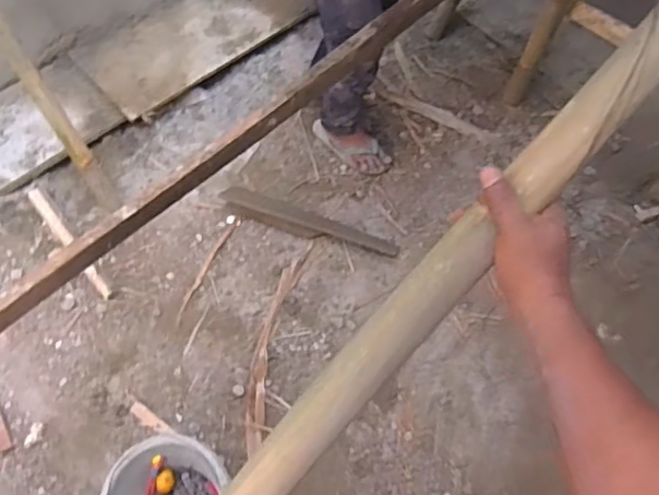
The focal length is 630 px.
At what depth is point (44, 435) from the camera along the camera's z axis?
1432 millimetres

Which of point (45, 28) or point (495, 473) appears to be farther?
point (45, 28)

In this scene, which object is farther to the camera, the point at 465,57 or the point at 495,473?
the point at 465,57

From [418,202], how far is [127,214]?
0.950 m

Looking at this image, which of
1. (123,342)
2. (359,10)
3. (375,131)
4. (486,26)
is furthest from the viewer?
(486,26)

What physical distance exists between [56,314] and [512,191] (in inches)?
52.87

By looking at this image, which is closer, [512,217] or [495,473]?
[512,217]

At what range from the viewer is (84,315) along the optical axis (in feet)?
5.207

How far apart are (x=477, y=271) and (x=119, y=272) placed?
4.196 ft

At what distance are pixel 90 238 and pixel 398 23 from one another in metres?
0.721

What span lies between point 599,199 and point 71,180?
149.8 cm

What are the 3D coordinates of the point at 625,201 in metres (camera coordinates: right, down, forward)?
(0.818, -0.134, 1.809)

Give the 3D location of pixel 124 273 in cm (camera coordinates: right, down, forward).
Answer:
(-54.7, 6.7, 166.5)

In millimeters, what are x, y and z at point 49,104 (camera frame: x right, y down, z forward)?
(-709, -362, 1525)

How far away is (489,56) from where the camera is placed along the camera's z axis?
207.3 cm

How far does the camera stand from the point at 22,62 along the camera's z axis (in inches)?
57.30

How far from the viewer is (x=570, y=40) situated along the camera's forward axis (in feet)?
6.606

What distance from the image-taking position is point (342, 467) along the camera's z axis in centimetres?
145.7

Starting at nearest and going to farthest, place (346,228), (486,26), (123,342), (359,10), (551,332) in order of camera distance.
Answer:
(551,332) < (359,10) < (123,342) < (346,228) < (486,26)

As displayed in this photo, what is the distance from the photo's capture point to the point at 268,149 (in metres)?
1.876

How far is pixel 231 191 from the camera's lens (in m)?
1.795

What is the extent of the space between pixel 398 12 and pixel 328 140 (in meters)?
0.683

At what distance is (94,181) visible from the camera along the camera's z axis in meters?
1.675
